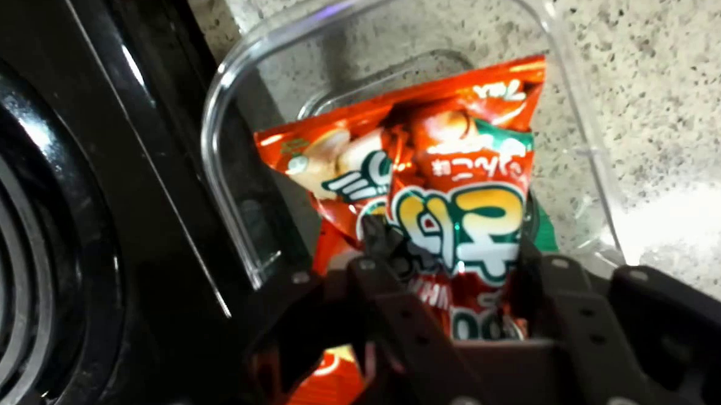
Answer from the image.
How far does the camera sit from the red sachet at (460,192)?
Approximately 0.137 m.
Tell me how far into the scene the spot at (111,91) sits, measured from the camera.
Maybe 0.184 m.
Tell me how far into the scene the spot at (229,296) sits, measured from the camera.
Looks like 0.194 m.
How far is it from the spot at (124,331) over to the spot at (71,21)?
About 0.138 m.
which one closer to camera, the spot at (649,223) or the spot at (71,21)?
Closer: the spot at (71,21)
